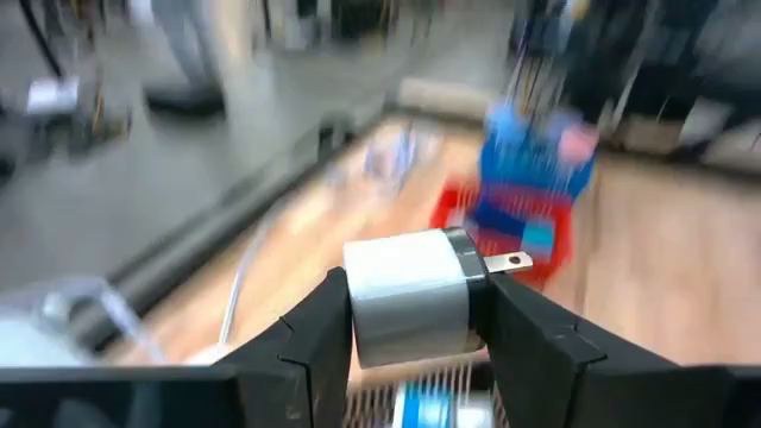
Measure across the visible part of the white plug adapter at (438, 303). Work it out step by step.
Real size ≈ 3.2 cm
Endpoints: (427, 231), (446, 356)
Apparent size = sqrt((446 - 427)^2 + (356 - 231)^2) = 126 px
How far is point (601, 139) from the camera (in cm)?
69.1
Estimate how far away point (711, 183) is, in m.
0.602
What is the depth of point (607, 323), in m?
0.389
